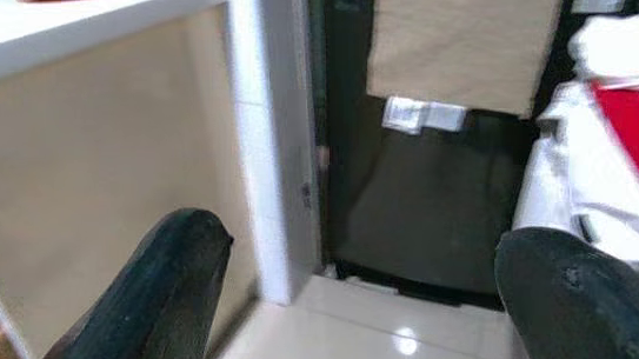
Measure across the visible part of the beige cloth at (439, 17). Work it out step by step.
Physical span ≈ 30.6 cm
Endpoints: (375, 12), (555, 28)
Span in the image = sqrt((555 - 375)^2 + (28 - 12)^2) = 181 px
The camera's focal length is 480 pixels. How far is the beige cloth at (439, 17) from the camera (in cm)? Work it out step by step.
Depth = focal length * physical span / span in the image = 480 * 30.6 / 181 = 81.1 cm
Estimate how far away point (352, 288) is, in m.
1.200
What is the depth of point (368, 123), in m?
0.994
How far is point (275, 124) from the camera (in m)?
0.916
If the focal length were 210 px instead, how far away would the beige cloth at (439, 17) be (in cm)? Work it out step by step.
Depth = focal length * physical span / span in the image = 210 * 30.6 / 181 = 35.5 cm
